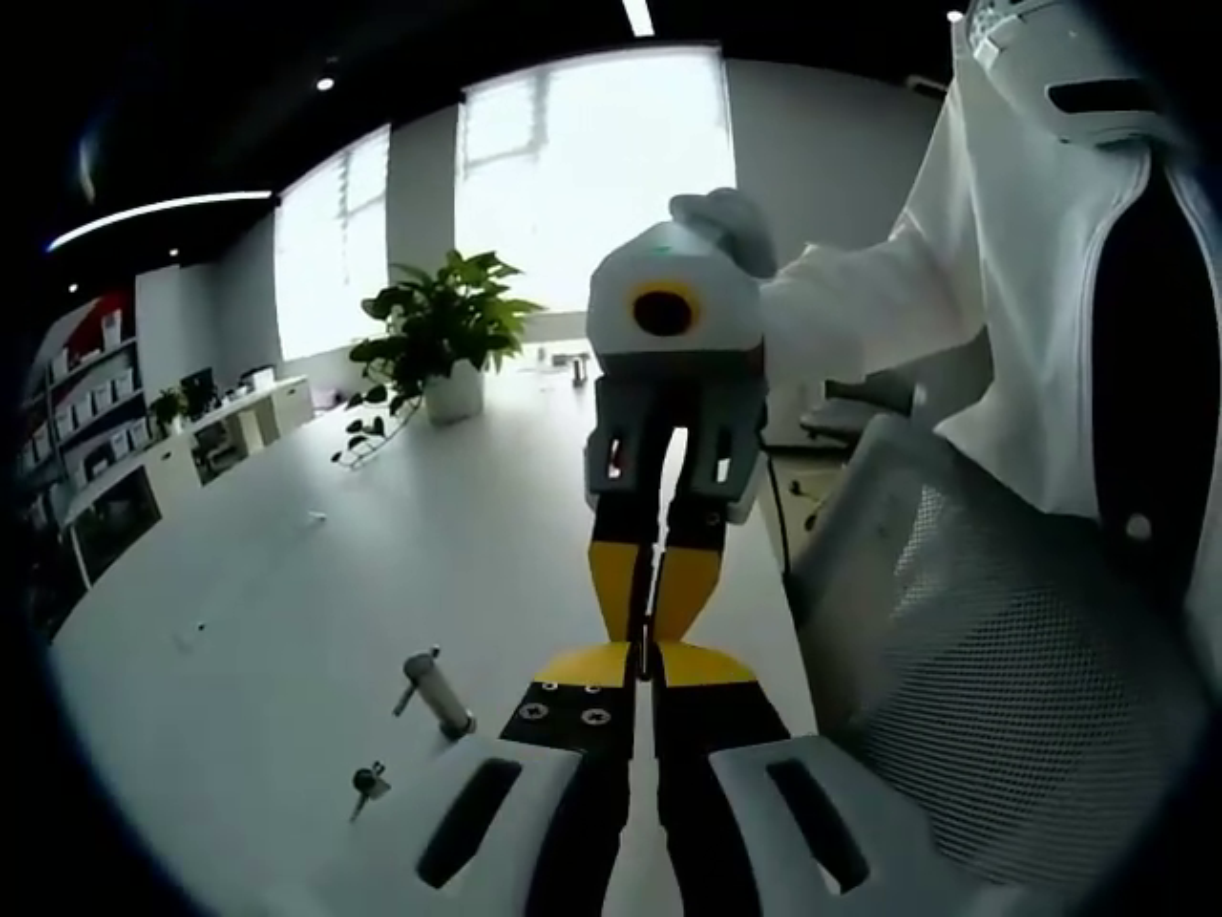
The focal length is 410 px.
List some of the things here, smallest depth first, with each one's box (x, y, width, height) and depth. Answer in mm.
metal cylinder: [403, 653, 72, 88], 174 mm
green potted plant: [348, 250, 192, 201], 704 mm

